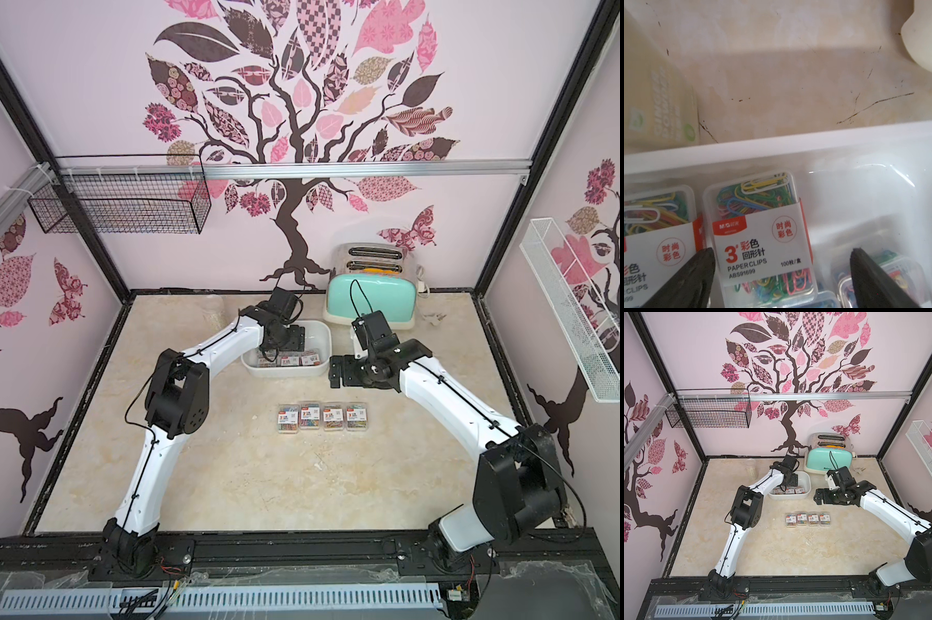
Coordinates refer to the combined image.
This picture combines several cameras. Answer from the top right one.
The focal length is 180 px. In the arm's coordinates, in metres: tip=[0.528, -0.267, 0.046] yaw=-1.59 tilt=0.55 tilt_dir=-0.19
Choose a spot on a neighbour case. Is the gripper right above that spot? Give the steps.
Neighbour case: pixel (639, 254)
Spot straight below the gripper: (777, 261)
Offset right in the image ~ -0.065 m
Offset up in the image ~ 0.008 m
Image right, in the arm's axes = (cos(yaw), sin(yaw)) = (cos(-1.59), sin(-1.59)) = (-0.019, -1.000)
Image up, in the arm's axes = (-sin(yaw), cos(yaw)) = (1.000, -0.019)
Move = offset right * image right + offset up * image up = -0.065 * (-0.019, -1.000) + 0.008 * (1.000, -0.019) = (0.009, 0.065) m
Goal = tip + move = (0.528, -0.267) + (0.009, 0.065) = (0.537, -0.202) m
Length of the move = sqrt(0.009**2 + 0.065**2) = 0.066 m
Lined up (within 0.02 m)? 0.066 >= 0.02, so no
